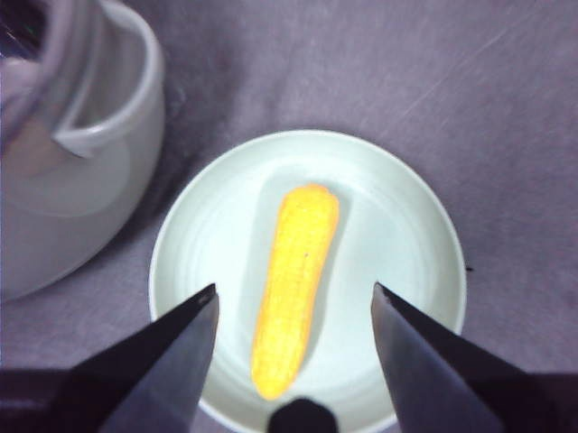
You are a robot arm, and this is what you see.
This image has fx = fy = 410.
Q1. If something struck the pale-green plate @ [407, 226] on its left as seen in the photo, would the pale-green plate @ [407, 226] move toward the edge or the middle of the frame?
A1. the edge

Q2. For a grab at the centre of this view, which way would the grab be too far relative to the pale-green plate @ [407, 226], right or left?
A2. left

